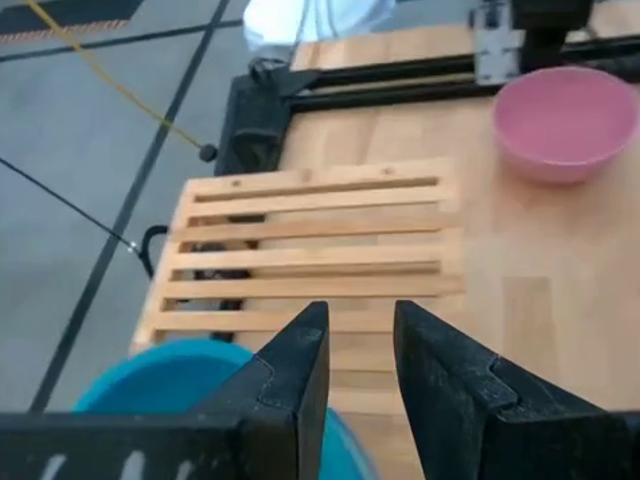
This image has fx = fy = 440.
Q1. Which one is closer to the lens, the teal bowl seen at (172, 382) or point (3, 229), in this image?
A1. the teal bowl seen at (172, 382)

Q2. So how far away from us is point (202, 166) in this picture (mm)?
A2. 1914 mm

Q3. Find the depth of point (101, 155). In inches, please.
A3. 84.9 in

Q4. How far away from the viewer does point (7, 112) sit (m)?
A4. 2.628 m

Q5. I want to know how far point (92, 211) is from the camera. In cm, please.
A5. 196.2 cm

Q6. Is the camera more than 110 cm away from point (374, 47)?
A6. no

